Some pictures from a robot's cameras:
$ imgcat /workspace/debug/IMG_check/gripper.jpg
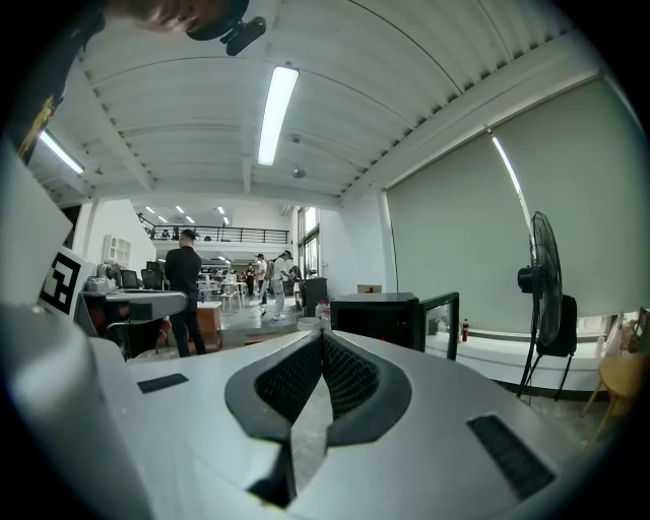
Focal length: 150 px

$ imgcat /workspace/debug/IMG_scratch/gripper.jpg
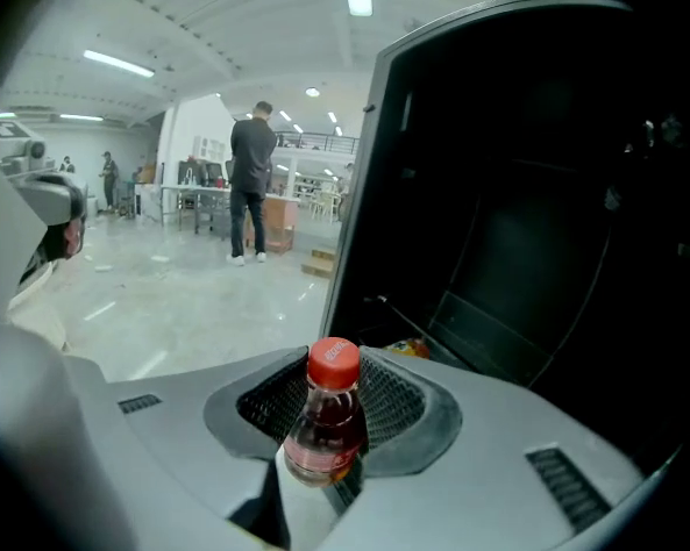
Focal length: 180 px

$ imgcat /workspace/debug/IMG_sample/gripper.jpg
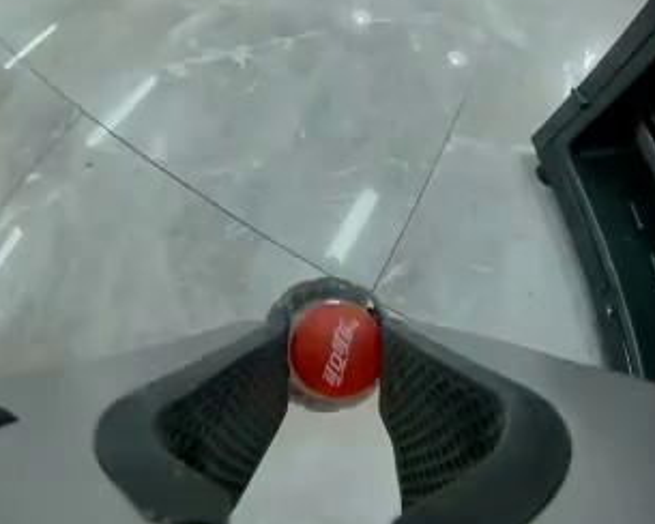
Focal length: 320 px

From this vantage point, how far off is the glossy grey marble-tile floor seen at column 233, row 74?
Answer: Close to 0.34 meters.
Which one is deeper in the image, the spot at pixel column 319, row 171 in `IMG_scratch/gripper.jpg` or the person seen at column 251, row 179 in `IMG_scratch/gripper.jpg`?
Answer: The spot at pixel column 319, row 171 in `IMG_scratch/gripper.jpg` is further away.
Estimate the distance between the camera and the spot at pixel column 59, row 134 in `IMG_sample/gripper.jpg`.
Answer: Close to 0.33 meters.
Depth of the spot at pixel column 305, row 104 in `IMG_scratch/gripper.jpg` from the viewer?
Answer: Its depth is about 3.31 meters.
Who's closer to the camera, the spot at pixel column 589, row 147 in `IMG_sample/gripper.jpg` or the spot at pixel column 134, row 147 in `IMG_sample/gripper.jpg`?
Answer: The spot at pixel column 589, row 147 in `IMG_sample/gripper.jpg` is nearer.
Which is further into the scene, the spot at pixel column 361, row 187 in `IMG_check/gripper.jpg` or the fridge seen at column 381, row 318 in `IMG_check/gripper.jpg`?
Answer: The spot at pixel column 361, row 187 in `IMG_check/gripper.jpg`, by depth.
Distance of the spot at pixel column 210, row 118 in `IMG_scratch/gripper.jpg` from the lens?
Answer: I'd say 2.86 meters.
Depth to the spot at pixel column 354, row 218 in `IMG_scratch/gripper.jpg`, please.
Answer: 0.23 meters from the camera.
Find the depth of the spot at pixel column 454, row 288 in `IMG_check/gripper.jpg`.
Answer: Its depth is about 1.51 meters.
